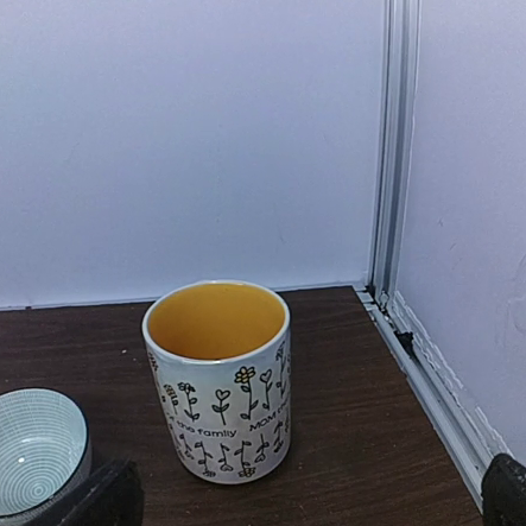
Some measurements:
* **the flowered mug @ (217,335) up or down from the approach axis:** down
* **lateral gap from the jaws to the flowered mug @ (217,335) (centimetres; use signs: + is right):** -6
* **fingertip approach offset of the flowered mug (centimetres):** 17
